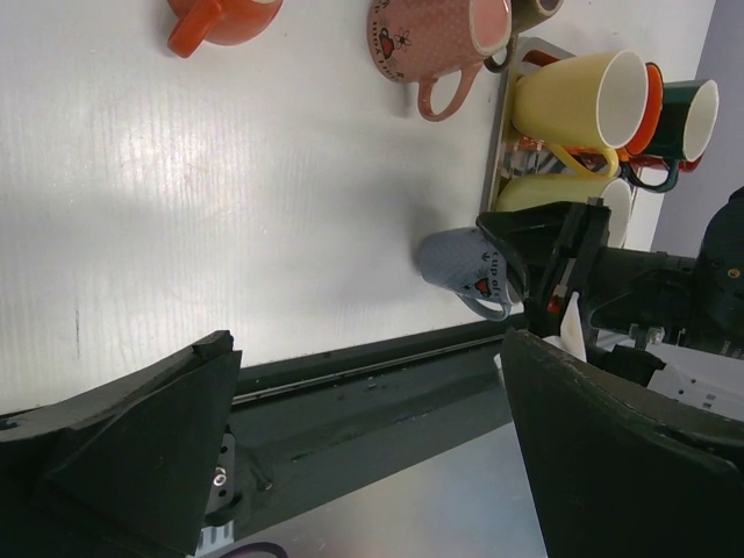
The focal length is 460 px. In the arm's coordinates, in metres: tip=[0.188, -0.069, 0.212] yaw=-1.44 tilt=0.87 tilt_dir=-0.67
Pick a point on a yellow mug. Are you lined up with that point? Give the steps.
Yellow mug: at (582, 101)
Going straight down, the gripper lands at: (174, 239)
Error right in the picture: about 0.317 m
Error up in the picture: about 0.090 m
Picture right, in the arm's axes = (cos(yaw), sin(yaw)) = (cos(-1.44), sin(-1.44)) = (0.130, -0.991)
Picture up, in the arm's axes = (-sin(yaw), cos(yaw)) = (0.991, 0.130)
Move = error right * picture right + error up * picture up = 0.317 * (0.130, -0.991) + 0.090 * (0.991, 0.130) = (0.130, -0.302) m
Target = tip + move = (0.188, -0.069) + (0.130, -0.302) = (0.318, -0.371) m
Length of the move = sqrt(0.130^2 + (-0.302)^2) = 0.329 m
Lined up (within 0.02 m)? 0.329 >= 0.02, so no
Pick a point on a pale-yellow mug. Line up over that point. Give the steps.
Pale-yellow mug: at (526, 192)
Going straight down, the gripper lands at: (174, 239)
Error right in the picture: about 0.325 m
Error up in the picture: about 0.008 m
Picture right, in the arm's axes = (cos(yaw), sin(yaw)) = (cos(-1.44), sin(-1.44)) = (0.130, -0.991)
Picture up, in the arm's axes = (-sin(yaw), cos(yaw)) = (0.991, 0.130)
Move = error right * picture right + error up * picture up = 0.325 * (0.130, -0.991) + 0.008 * (0.991, 0.130) = (0.050, -0.321) m
Target = tip + move = (0.188, -0.069) + (0.050, -0.321) = (0.238, -0.390) m
Length of the move = sqrt(0.050^2 + (-0.321)^2) = 0.325 m
Lined up already (within 0.02 m)? 0.325 >= 0.02, so no
